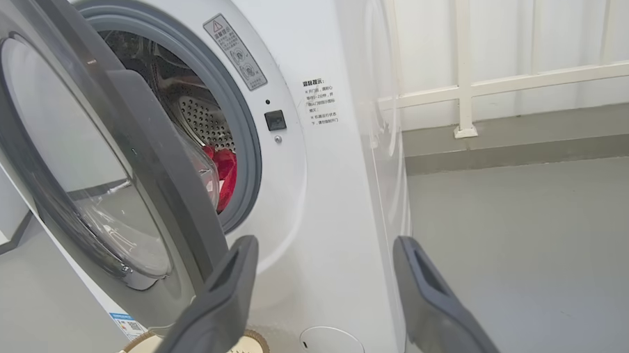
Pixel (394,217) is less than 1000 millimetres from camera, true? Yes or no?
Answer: Yes
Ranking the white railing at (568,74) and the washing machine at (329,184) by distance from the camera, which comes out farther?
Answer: The white railing
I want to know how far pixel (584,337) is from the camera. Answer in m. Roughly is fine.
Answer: 0.51 metres
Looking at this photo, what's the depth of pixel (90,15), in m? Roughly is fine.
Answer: 0.37 metres
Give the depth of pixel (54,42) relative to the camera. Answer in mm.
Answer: 191 millimetres
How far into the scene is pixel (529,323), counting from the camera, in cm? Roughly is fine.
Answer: 55 centimetres
